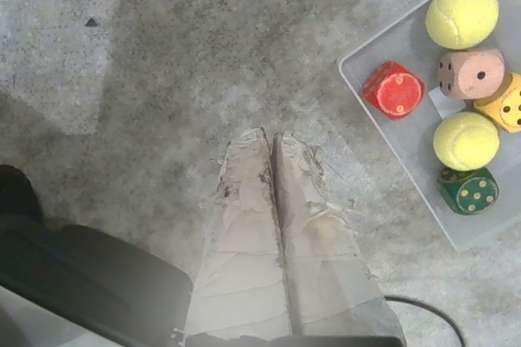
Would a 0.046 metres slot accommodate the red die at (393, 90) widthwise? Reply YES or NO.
NO
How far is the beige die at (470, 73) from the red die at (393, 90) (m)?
The distance separating the beige die at (470, 73) and the red die at (393, 90) is roughly 0.079 metres.
